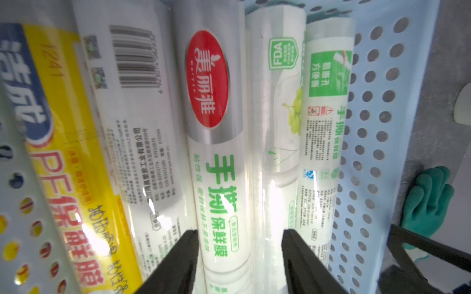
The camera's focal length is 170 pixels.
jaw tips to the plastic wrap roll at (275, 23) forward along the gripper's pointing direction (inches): 2.6
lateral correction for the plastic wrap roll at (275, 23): right
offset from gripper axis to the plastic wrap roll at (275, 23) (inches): right by 1.0 / up by 4.1
